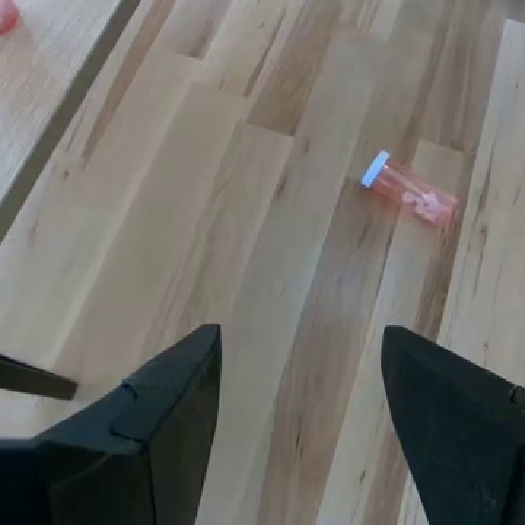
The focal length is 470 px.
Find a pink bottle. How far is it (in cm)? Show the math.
Location: (391, 180)
Edges: (370, 165), (451, 219)
Size in the image = sqrt((451 - 370)**2 + (219 - 165)**2) = 97 px
True size ~ 6.6 cm
Depth = focal length * true size / size in the image = 470 * 6.6 / 97 = 32.0 cm
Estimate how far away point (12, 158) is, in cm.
17.1
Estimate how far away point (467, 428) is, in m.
0.072
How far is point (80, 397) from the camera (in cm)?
27.7
